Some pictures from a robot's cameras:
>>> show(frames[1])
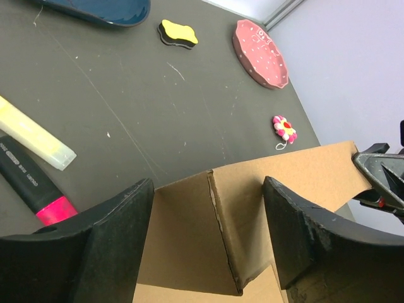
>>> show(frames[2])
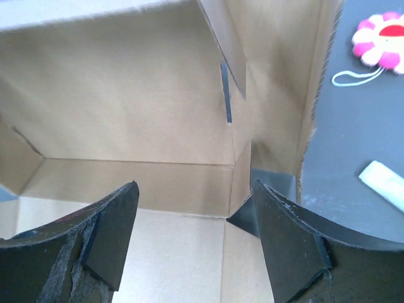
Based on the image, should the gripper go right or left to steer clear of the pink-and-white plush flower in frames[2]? Left.
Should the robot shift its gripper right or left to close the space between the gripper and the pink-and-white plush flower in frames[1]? Right.
